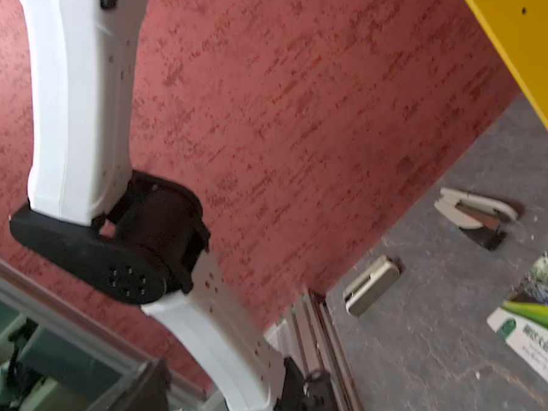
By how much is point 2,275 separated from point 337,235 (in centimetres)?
55.7

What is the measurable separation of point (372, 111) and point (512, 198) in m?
0.297

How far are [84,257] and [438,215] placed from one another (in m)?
0.537

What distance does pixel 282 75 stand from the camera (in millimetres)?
717

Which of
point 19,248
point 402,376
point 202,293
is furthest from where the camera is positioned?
point 19,248

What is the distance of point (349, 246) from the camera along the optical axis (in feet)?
2.798

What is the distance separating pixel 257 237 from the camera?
823 mm

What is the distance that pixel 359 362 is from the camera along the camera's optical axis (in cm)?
63.8

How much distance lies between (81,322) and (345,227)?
49.1 cm

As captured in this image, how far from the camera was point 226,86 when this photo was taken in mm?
716

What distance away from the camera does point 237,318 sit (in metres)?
0.468

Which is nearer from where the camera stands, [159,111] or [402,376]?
[402,376]

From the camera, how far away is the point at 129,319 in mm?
855

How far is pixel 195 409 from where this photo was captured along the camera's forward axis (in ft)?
3.004

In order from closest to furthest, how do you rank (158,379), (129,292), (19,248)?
(158,379) → (129,292) → (19,248)

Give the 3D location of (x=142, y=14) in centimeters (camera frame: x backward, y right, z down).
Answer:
(-29.5, -8.8, -12.5)

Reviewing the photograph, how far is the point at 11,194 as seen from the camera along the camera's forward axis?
75.0cm

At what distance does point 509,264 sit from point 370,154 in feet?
1.123

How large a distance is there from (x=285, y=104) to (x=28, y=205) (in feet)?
1.481

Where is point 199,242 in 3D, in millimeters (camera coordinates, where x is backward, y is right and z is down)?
(-430, -68, 30)

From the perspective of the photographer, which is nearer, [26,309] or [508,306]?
[508,306]

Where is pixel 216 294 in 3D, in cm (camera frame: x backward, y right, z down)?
(-44.1, -5.2, 7.8)

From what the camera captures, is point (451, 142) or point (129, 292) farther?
point (451, 142)
